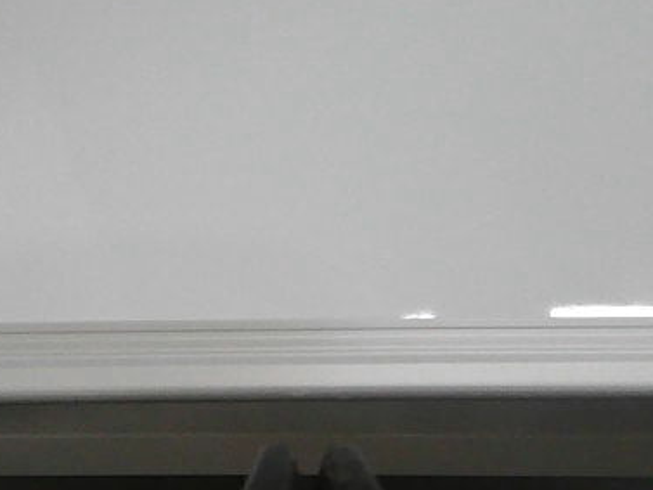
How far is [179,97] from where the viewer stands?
227mm

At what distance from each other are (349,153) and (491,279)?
4.9 centimetres

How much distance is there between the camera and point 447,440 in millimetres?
235

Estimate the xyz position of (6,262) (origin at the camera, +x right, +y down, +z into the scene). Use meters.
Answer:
(-0.085, 0.005, 0.225)

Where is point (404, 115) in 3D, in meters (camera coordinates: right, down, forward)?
(0.020, -0.034, 0.225)

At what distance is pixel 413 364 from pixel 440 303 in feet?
0.057

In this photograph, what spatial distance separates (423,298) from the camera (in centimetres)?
22.1

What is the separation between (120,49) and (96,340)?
0.077 metres

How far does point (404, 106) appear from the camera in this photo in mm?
225

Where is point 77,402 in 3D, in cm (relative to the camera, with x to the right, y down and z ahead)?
(-6.4, 4.1, 21.8)

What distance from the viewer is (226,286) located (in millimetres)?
223

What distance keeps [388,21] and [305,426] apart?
11.0 cm

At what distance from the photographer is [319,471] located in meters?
0.102

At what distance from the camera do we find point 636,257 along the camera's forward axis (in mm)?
220

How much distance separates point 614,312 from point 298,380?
0.268 ft

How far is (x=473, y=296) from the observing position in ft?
0.723

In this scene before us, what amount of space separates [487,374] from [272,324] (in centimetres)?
5.6

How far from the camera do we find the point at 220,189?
225 millimetres
